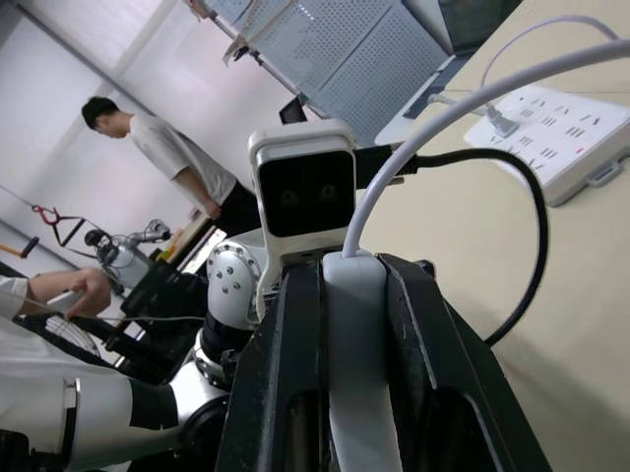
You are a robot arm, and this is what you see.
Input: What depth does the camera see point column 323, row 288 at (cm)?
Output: 8.1 centimeters
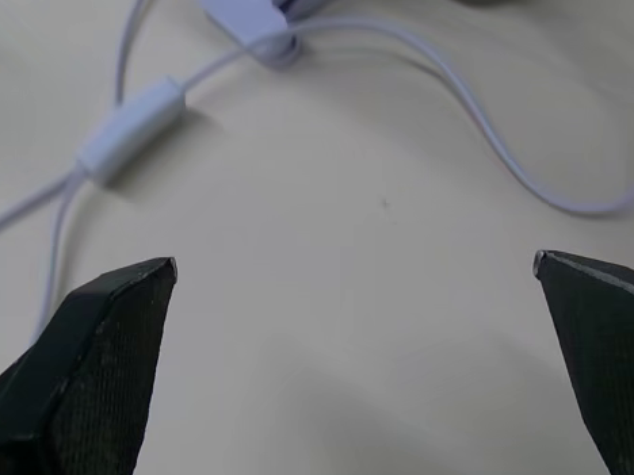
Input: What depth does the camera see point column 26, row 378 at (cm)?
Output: 6.1 centimeters
